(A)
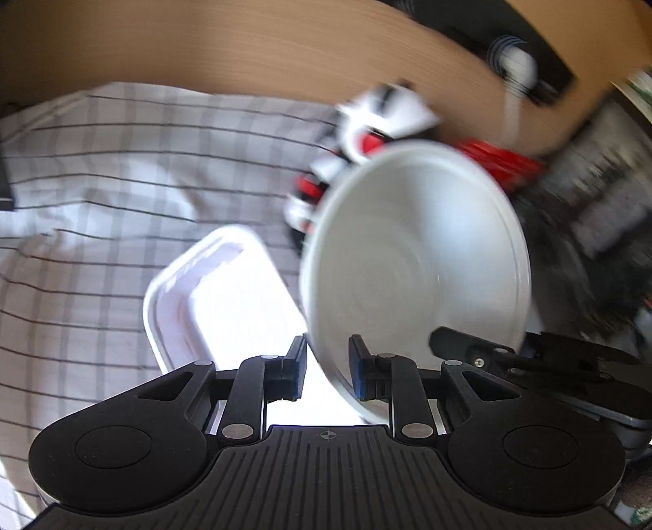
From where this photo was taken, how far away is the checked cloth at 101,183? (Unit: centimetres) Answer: Looks like 27.4 centimetres.
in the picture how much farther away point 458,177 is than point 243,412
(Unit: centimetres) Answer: Depth difference is 9.2 centimetres.
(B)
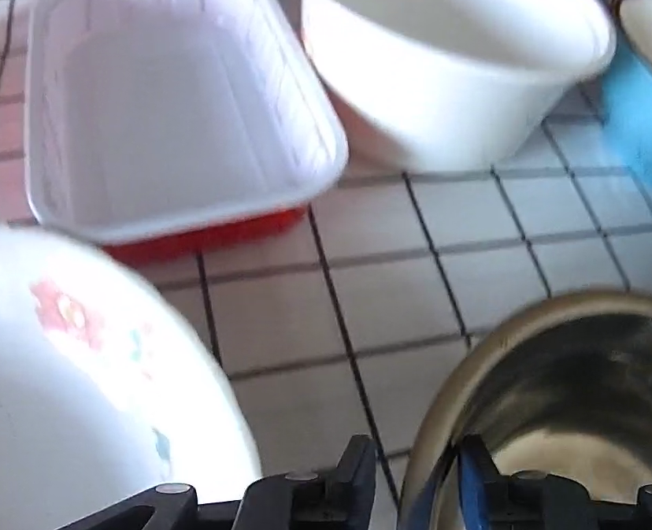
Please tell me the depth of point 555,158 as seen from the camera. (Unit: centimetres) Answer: It's roughly 29.4 centimetres from the lens.
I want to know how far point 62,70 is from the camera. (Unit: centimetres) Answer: Estimated at 26.8 centimetres.
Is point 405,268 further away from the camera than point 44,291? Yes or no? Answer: yes
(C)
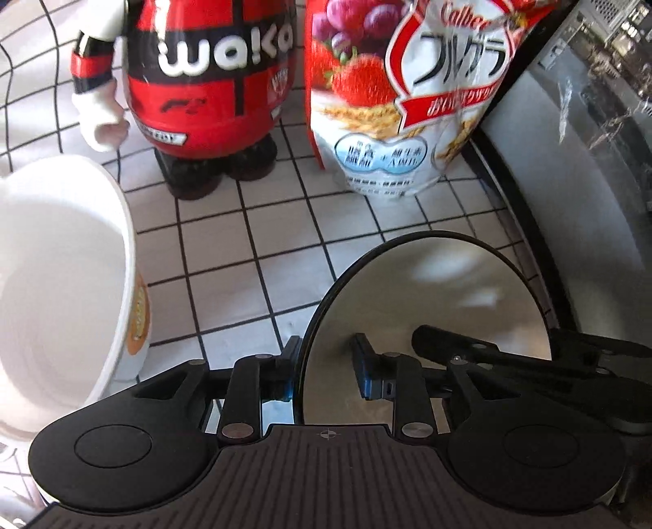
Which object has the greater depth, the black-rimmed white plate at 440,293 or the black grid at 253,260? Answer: The black grid sits farther back.
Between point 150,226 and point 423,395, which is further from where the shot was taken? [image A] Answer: Point 150,226, it's more distant.
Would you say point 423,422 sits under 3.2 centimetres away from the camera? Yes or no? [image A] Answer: no
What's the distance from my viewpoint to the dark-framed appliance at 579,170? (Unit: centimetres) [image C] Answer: Roughly 17.7 centimetres from the viewpoint.
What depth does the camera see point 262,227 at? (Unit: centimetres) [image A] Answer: It's about 39.9 centimetres away.
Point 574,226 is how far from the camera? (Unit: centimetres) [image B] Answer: The depth is 26.9 centimetres.
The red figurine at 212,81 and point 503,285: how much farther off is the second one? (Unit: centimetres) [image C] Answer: Estimated 3.2 centimetres.
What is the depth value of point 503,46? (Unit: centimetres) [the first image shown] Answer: Approximately 22.4 centimetres.
